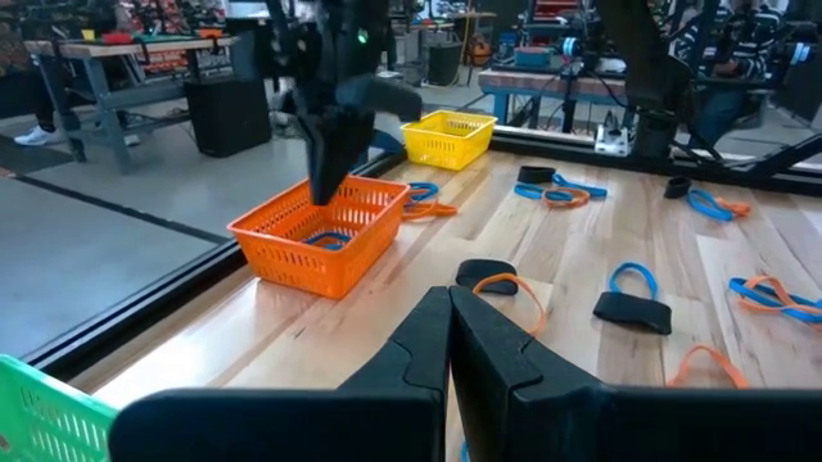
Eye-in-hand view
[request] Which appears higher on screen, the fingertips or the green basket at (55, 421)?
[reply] The fingertips
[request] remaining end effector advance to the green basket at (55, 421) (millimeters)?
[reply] Approx. 66mm
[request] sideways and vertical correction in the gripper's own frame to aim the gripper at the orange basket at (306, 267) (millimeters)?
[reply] 98mm left / 86mm down
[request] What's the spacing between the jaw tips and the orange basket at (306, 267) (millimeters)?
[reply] Approx. 249mm
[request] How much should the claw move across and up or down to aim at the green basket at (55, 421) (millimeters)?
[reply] 191mm left / 105mm down
